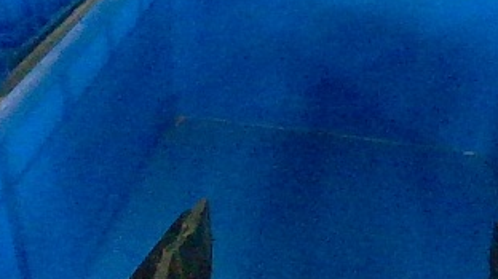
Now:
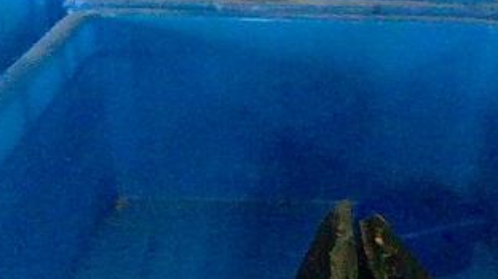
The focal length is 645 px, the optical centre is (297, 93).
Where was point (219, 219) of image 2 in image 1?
[263, 144]
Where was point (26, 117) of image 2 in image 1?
[109, 46]
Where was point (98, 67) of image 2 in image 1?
[168, 2]
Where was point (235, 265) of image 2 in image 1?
[274, 185]
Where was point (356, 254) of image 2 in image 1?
on the gripper
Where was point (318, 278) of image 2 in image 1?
on the gripper
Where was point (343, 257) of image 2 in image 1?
on the gripper
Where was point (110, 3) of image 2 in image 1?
out of view
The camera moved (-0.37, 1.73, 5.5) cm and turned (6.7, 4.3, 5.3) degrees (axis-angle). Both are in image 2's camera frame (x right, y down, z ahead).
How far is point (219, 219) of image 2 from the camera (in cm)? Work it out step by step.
Same point in image 1: (263, 144)
Lens distortion: small
With the camera's turn undone = (263, 144) rotated by (-6.7, -4.3, -5.3) degrees = (222, 227)
Parallax in y = 227 - 219 = 8 px, too small to triangulate
Depth by eye ~ 49.4 cm
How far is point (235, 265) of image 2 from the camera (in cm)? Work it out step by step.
Same point in image 1: (274, 185)
Lens distortion: small
With the camera's turn undone = (274, 185) rotated by (-6.7, -4.3, -5.3) degrees = (237, 268)
Parallax in y = 268 - 265 = 3 px, too small to triangulate
Depth by eye ~ 44.9 cm
